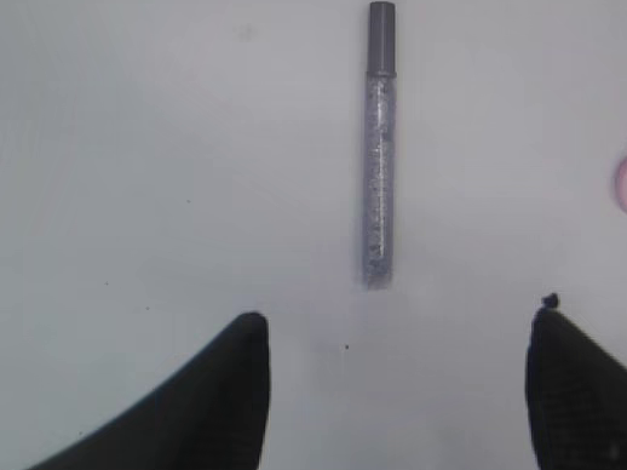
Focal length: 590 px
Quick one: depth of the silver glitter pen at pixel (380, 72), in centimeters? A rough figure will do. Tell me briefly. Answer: The silver glitter pen sits about 26 cm away.
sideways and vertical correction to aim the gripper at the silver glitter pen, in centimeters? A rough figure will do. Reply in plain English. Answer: 1 cm left and 3 cm up to line up with the silver glitter pen.
